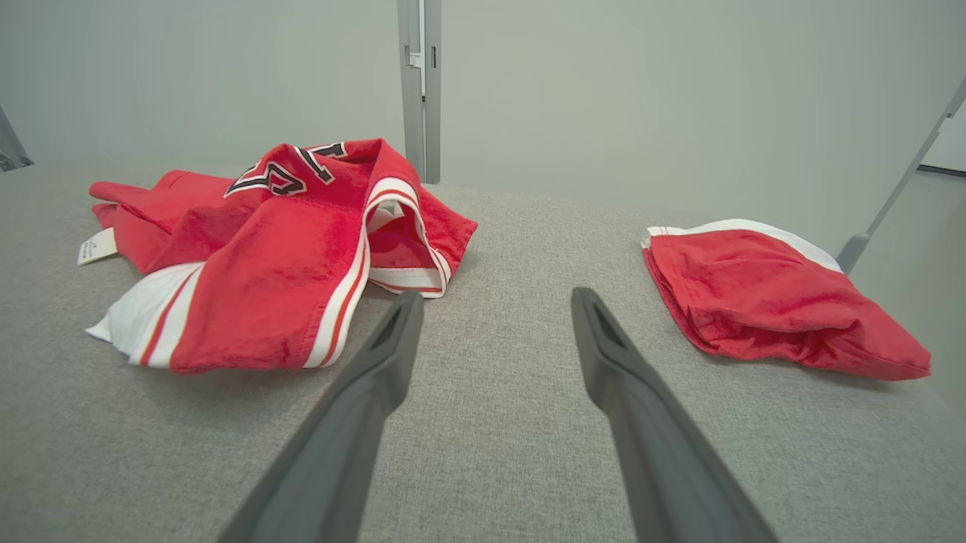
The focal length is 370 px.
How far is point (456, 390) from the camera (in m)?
0.219
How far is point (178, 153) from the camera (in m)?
0.834
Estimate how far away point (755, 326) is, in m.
0.242
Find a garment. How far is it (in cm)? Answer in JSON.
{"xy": [259, 247], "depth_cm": 21.2}
